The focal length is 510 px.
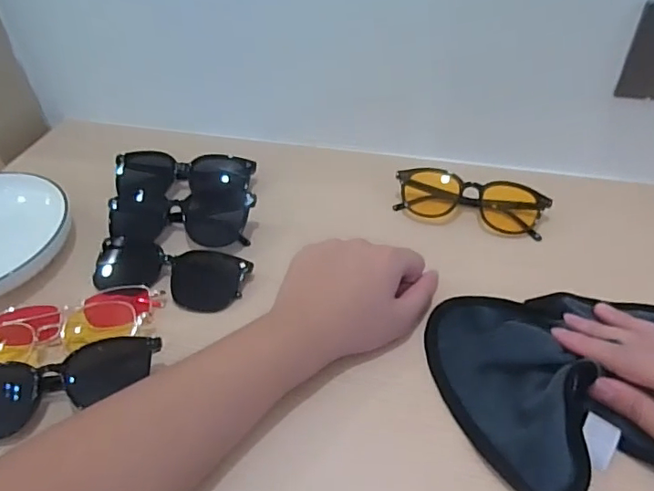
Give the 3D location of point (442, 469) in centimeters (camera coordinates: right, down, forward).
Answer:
(7.4, 14.2, 32.6)

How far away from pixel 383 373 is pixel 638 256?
375 millimetres

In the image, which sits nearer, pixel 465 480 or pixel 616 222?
pixel 465 480

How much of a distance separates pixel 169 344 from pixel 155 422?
0.359ft

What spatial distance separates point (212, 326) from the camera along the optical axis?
16.31 inches

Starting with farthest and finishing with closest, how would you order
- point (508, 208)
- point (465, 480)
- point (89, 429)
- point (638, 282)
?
point (638, 282) → point (508, 208) → point (465, 480) → point (89, 429)

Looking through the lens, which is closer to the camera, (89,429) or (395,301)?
(89,429)

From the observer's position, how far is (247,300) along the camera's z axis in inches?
17.03

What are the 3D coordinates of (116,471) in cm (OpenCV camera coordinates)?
(-11.1, 11.9, 27.1)

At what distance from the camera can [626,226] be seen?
57.5cm

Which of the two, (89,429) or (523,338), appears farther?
(523,338)

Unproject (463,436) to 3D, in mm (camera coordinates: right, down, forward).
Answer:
(90, 125, 336)

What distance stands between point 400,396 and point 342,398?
0.041 m

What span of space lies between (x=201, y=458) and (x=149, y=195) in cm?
33.7

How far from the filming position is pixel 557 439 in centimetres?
31.8

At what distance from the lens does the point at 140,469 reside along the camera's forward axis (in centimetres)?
28.2

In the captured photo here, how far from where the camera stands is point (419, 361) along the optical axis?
0.378 m

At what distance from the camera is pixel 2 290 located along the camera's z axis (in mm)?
419

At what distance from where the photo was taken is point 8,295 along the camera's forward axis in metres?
0.432

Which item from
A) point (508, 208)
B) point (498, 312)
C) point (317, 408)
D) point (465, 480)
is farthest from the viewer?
point (508, 208)

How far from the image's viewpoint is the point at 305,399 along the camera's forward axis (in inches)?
14.14

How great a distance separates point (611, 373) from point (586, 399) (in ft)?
0.078

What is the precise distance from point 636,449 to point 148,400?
30.2 cm
